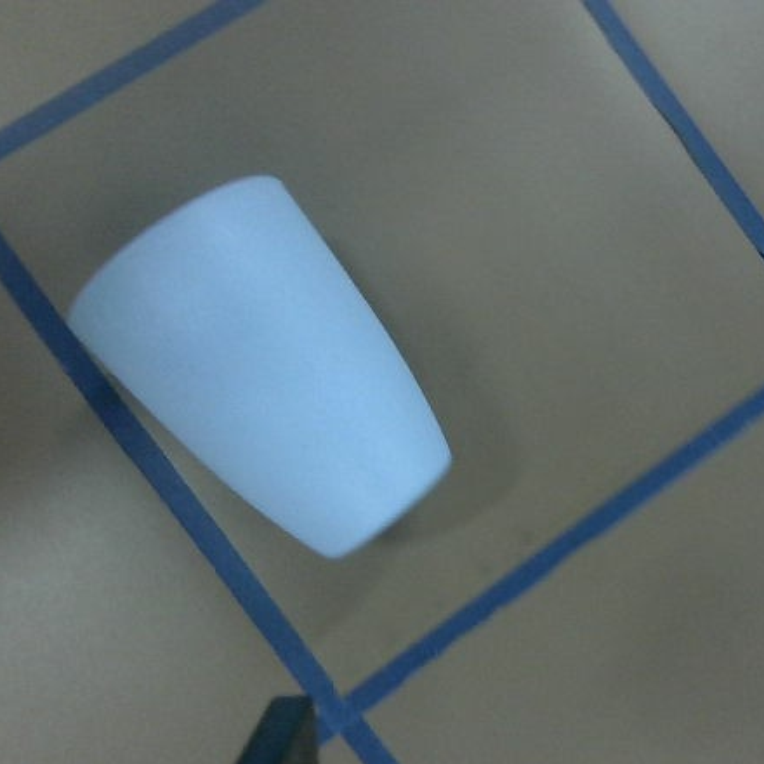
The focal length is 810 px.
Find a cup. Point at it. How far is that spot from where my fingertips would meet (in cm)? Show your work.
Where the fingertips would meet: at (556, 710), depth ≈ 16.0 cm
Cup: at (228, 320), depth ≈ 22.3 cm
Forward = object depth − fingertip depth = 22.3 − 16.0 = 6.3 cm
Right of the fingertips ≈ -8.6 cm
Down from the fingertips ≈ -8.5 cm
Distance = √(forward² + right² + down²) = √(6.3² + (-8.6)² + (-8.5)²) = 13.6 cm
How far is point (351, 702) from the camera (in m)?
0.290
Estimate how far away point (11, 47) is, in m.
0.289
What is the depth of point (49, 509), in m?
0.280
